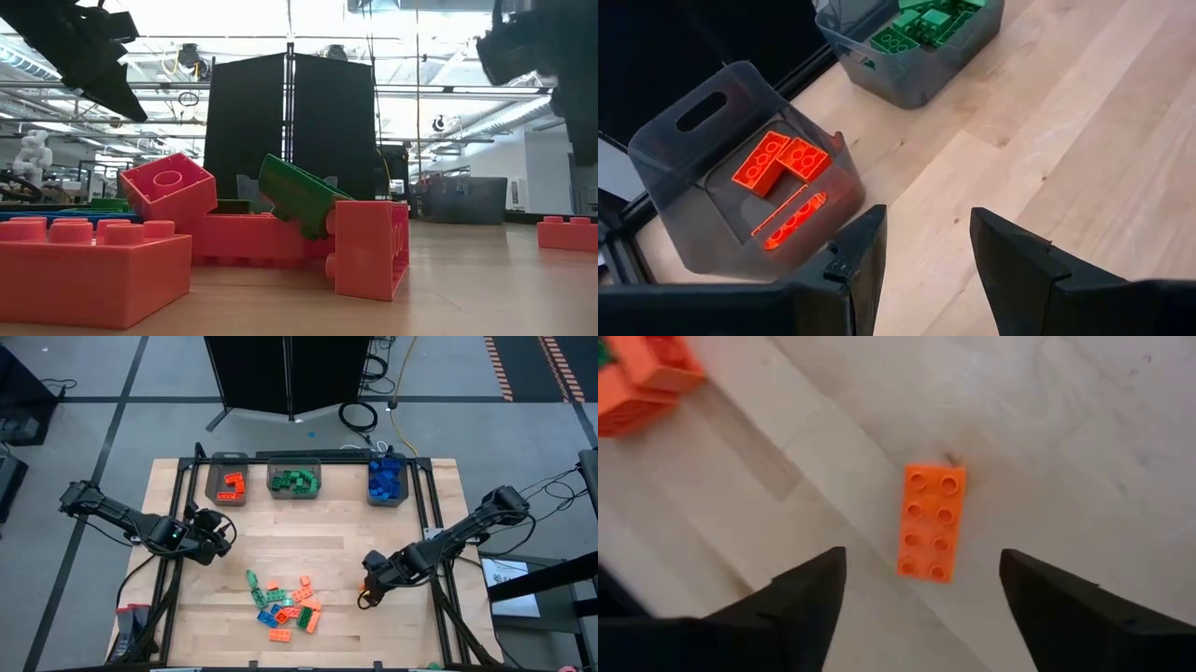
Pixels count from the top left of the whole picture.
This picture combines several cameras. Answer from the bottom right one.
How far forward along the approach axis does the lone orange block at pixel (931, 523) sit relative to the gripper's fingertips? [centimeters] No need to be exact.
4 centimeters along the approach axis.
